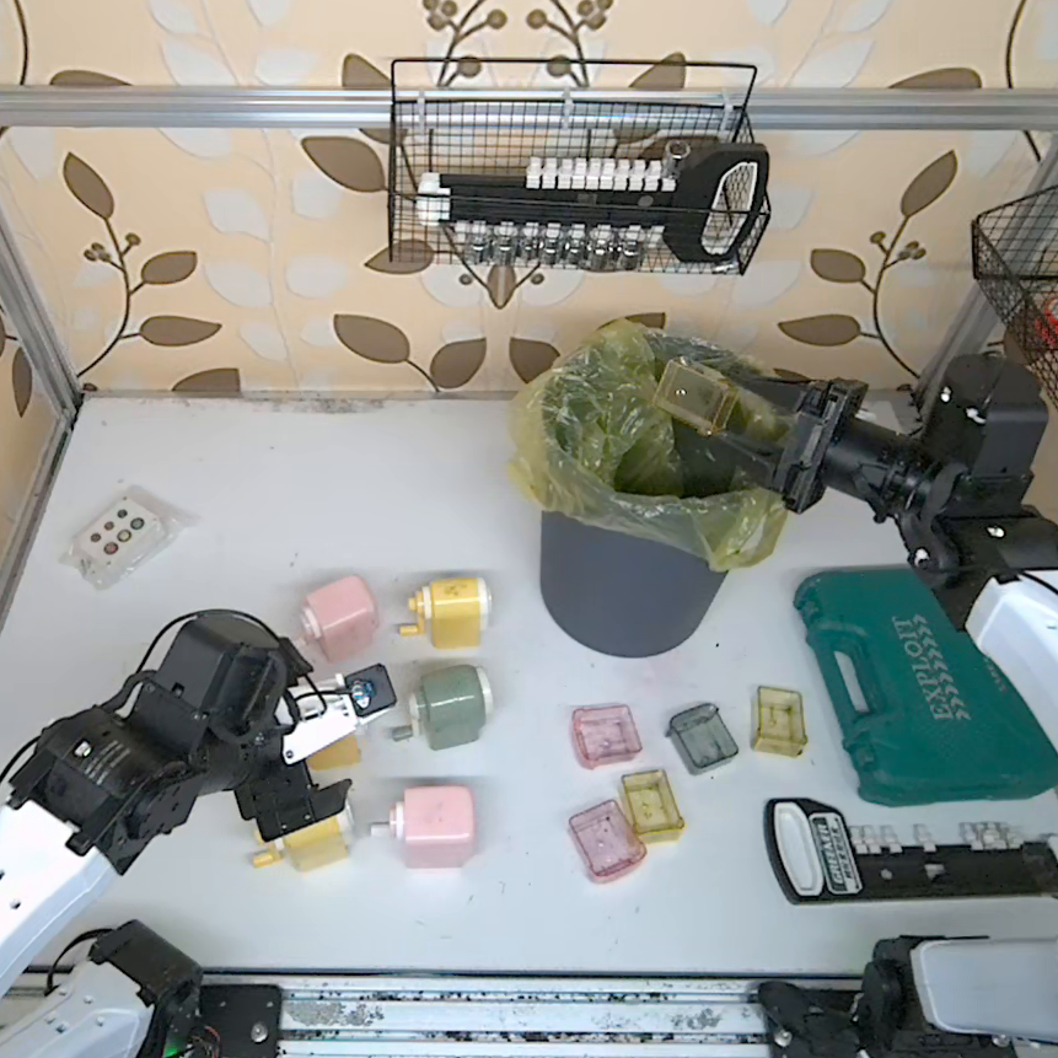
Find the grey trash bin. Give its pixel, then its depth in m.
(613, 592), 0.981 m
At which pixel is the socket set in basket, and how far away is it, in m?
(709, 203), 0.854 m
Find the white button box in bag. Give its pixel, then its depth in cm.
(128, 527), 105.1 cm
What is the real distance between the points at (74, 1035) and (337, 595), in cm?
45.8
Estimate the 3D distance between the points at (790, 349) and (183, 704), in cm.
94.4
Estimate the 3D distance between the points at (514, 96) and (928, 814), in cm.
82.2
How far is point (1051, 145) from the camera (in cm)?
97.2
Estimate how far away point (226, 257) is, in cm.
109.3
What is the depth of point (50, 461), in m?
1.218
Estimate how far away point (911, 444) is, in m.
0.659
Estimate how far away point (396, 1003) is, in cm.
78.2
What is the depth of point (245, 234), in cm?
106.7
